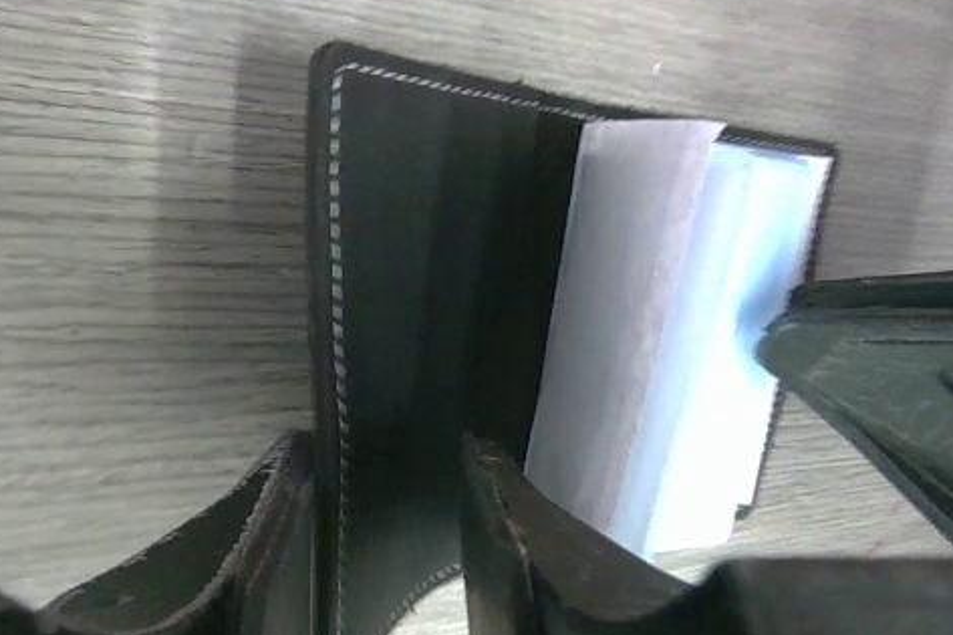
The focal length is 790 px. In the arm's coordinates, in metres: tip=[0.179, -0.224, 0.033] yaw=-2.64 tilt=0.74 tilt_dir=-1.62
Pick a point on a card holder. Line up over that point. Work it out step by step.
Card holder: at (438, 166)
Spot straight below the gripper: (389, 458)
Gap right in the picture ~ 0.010 m
Gap up in the picture ~ 0.053 m
Picture right, in the arm's axes = (cos(yaw), sin(yaw)) = (cos(-2.64), sin(-2.64)) = (-0.877, -0.481)
Picture up, in the arm's axes = (-sin(yaw), cos(yaw)) = (0.481, -0.877)
Move = gap right * picture right + gap up * picture up = 0.010 * (-0.877, -0.481) + 0.053 * (0.481, -0.877) = (0.017, -0.051) m
Goal = tip + move = (0.179, -0.224) + (0.017, -0.051) = (0.196, -0.275) m
Distance to move = sqrt(0.017**2 + (-0.051)**2) = 0.054 m
Lined up before the move (within 0.02 m)? 0.054 >= 0.02, so no
